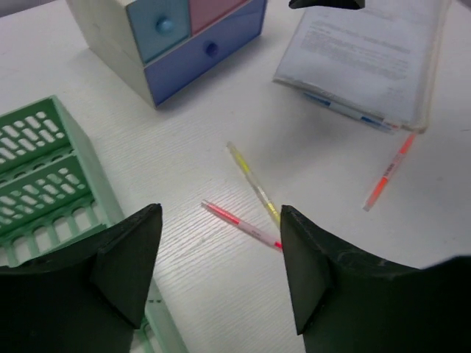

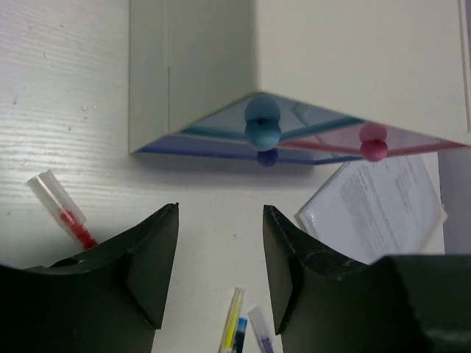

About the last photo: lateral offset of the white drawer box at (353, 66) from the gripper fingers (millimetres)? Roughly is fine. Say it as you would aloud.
sixty-five millimetres right
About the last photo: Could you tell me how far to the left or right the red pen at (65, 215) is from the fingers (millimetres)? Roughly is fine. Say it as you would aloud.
one hundred ten millimetres left
